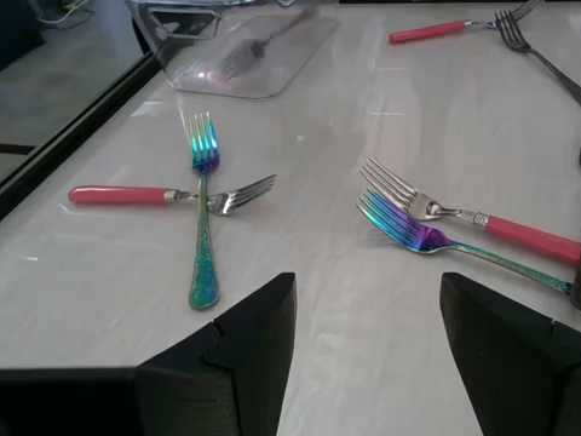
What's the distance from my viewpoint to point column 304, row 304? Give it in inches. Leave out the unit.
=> 9.8
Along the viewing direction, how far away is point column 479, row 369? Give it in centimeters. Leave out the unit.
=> 7.9
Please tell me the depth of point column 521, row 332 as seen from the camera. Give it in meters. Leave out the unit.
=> 0.066
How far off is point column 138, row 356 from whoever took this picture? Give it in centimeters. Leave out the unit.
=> 22.1
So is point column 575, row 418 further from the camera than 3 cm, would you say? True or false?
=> true
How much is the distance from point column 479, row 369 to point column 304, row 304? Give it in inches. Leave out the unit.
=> 6.9
